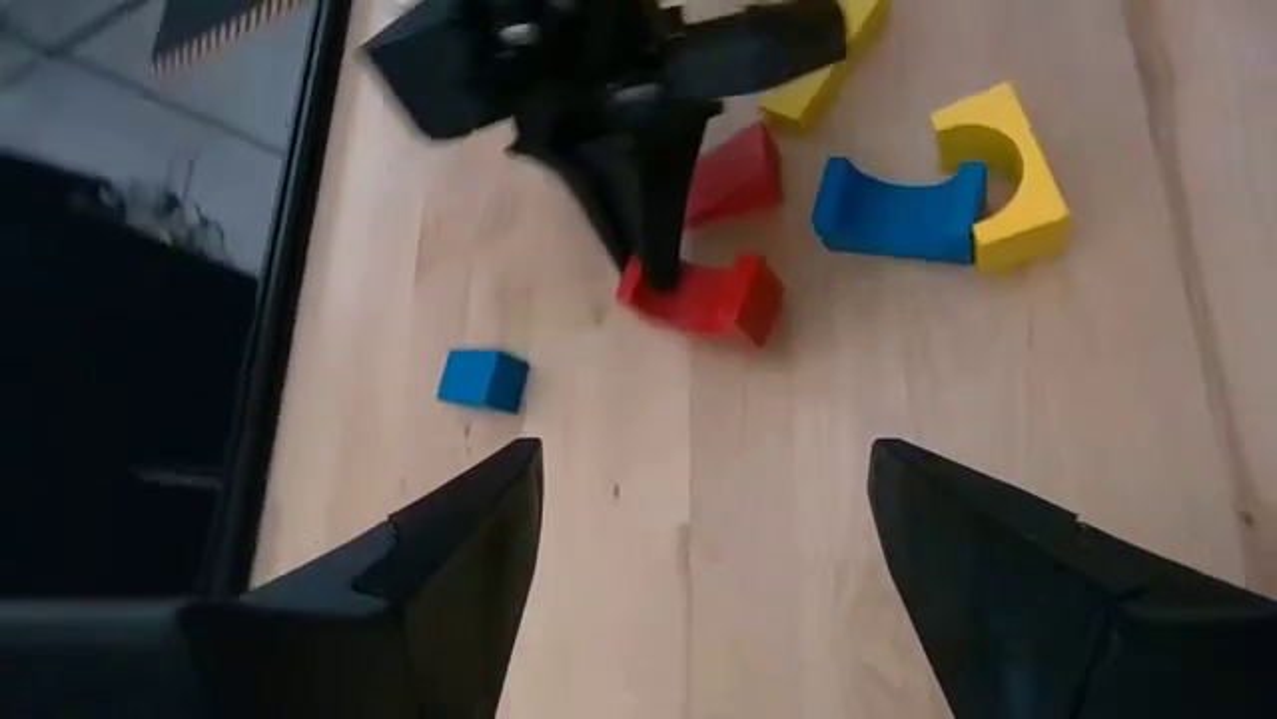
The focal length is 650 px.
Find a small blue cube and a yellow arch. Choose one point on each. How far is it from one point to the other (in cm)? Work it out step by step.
Small blue cube: at (481, 378), depth: about 32.7 cm
Yellow arch: at (1010, 166), depth: about 24.5 cm
Offset across the image: about 23.7 cm
Depth offset = 32.7 - 24.5 = 8.2 cm
Total distance = sqrt(offset across the image^2 + depth offset^2) = sqrt(23.7^2 + 8.2^2) = 25.1 cm
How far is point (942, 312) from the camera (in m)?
0.256
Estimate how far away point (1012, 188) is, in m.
0.252
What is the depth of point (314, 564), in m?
0.066
